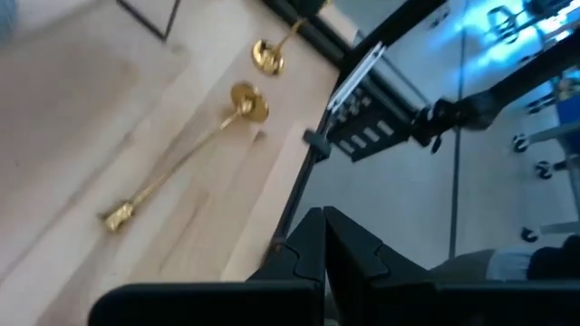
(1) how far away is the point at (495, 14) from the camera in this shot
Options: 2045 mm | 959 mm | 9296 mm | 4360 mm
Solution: 4360 mm
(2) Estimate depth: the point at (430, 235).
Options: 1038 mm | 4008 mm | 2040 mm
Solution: 2040 mm
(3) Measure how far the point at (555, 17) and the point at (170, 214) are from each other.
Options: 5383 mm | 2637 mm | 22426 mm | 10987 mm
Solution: 5383 mm
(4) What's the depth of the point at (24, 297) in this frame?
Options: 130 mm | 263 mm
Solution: 263 mm
